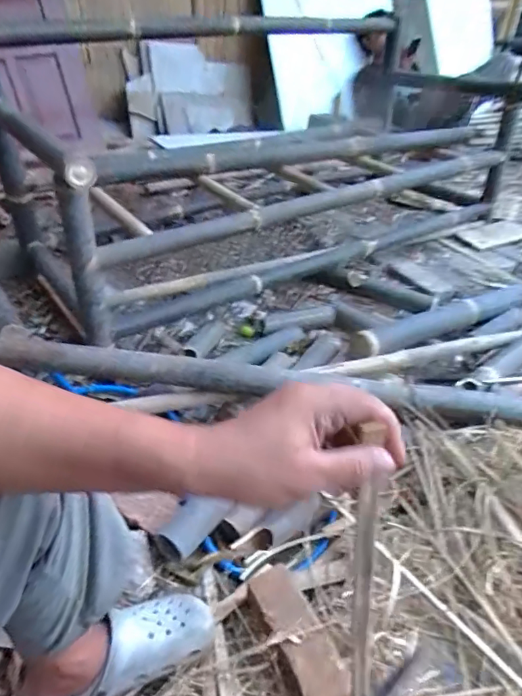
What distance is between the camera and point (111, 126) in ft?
7.77

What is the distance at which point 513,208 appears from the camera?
2.16m

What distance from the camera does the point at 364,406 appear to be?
31.4cm

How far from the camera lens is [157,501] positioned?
0.89 metres

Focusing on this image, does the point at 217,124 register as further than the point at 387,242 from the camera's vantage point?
Yes

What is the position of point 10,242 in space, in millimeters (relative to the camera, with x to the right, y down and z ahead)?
(-842, -354, 1575)

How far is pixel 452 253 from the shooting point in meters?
1.78

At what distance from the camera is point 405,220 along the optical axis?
2.04 meters

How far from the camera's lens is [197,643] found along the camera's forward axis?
26.79 inches

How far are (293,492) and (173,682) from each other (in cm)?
54.2

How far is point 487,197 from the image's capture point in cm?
190.0

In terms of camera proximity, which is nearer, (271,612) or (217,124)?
(271,612)

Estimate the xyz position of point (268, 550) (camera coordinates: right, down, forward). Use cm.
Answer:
(1.3, 35.4, 82.6)

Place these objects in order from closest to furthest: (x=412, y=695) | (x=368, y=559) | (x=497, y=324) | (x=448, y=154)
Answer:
(x=368, y=559), (x=412, y=695), (x=497, y=324), (x=448, y=154)

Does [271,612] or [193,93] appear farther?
[193,93]

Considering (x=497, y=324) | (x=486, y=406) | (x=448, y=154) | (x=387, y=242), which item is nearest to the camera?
(x=486, y=406)

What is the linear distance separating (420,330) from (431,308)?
11.6cm

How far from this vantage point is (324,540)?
2.848ft

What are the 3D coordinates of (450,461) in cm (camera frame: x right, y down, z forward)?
(35.7, 21.4, 90.5)

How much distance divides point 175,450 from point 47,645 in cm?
41.9

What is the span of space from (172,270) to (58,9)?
1.32 metres

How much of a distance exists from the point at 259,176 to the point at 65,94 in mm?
913

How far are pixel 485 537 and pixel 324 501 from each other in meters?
0.26
